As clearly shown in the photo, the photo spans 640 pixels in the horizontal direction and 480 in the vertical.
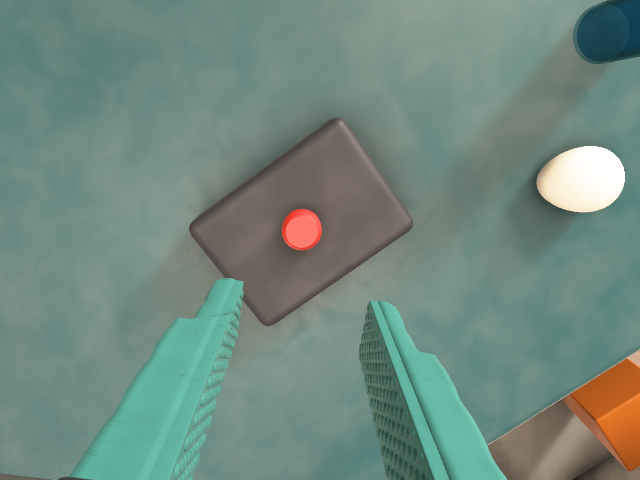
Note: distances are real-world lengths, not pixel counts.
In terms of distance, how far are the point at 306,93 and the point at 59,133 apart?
0.20 m

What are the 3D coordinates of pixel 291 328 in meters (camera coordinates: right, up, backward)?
(-0.024, -0.076, -0.447)

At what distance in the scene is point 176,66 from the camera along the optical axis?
397mm

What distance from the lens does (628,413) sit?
2.078 feet

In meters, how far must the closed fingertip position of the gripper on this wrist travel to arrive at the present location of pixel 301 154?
0.18

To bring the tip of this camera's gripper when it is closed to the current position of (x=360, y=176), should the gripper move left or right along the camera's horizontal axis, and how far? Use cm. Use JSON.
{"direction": "right", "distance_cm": 3.6}

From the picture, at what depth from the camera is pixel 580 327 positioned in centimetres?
45.5

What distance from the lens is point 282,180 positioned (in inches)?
14.51

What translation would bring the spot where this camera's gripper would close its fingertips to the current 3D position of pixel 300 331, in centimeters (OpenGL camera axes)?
(-1.0, -4.8, -24.2)

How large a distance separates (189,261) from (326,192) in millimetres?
137

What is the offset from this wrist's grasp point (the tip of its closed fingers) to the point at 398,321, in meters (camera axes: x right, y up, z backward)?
(0.035, 0.002, 0.020)

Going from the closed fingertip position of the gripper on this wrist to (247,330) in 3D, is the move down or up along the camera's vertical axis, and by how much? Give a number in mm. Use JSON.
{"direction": "down", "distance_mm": 46}

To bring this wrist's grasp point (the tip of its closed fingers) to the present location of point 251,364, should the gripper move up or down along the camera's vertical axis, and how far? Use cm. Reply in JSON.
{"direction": "down", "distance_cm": 7.7}

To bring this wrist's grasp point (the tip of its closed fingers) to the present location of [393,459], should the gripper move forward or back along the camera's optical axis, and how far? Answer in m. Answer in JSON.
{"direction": "back", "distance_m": 0.075}

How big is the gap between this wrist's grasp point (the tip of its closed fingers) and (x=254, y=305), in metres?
0.19

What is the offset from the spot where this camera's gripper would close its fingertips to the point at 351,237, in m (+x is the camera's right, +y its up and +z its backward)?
(0.030, 0.033, -0.173)

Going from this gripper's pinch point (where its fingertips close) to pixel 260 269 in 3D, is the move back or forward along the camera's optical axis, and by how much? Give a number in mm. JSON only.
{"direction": "forward", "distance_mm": 177}

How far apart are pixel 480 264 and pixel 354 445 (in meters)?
0.20

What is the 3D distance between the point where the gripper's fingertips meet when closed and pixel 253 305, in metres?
0.19

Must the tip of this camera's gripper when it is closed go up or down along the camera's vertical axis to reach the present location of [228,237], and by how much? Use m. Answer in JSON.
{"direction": "up", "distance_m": 0.033}
